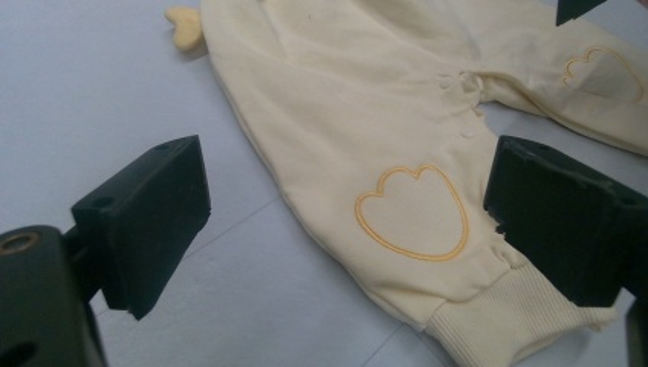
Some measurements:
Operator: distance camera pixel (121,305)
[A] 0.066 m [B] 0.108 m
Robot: A
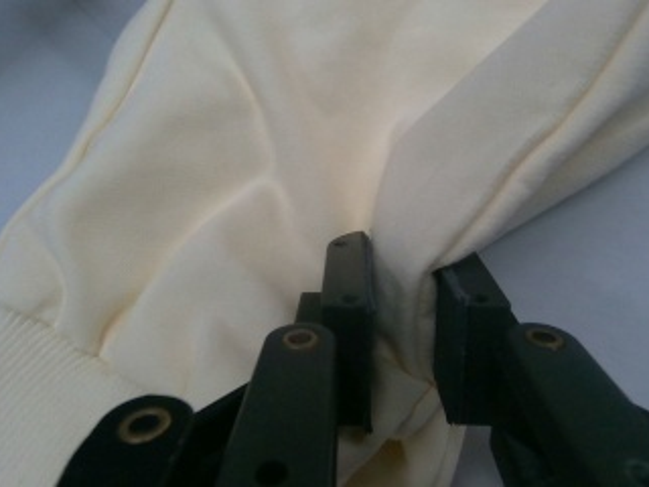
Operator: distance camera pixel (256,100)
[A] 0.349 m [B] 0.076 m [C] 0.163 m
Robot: C
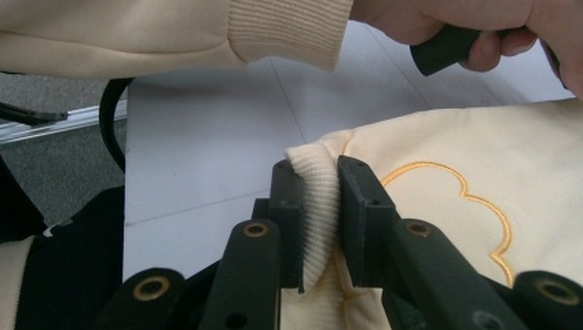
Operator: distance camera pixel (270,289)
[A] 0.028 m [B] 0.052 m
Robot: B
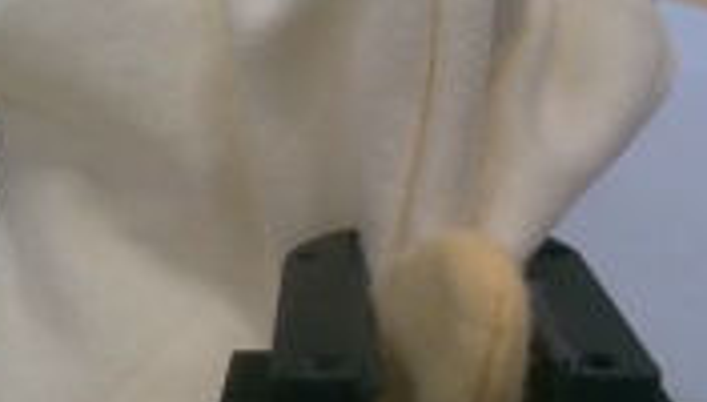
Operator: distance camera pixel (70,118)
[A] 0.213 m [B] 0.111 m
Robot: B
